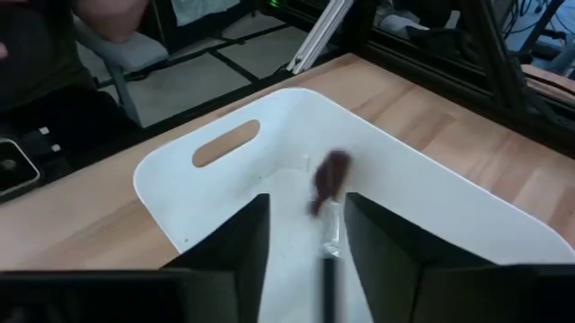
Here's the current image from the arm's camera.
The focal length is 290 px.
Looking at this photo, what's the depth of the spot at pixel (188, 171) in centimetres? Around 18.4 cm.
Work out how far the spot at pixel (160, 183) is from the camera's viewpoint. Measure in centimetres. Roughly 16.8 cm.
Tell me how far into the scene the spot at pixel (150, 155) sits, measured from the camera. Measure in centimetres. Around 16.2 cm.
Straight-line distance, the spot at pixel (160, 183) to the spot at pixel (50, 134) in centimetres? Close to 15.1 cm.
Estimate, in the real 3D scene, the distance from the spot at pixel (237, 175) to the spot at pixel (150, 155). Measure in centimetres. Around 7.3 cm.
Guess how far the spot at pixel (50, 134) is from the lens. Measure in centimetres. Close to 24.3 cm.
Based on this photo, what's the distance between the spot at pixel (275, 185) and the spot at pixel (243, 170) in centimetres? It comes to 3.3 cm.
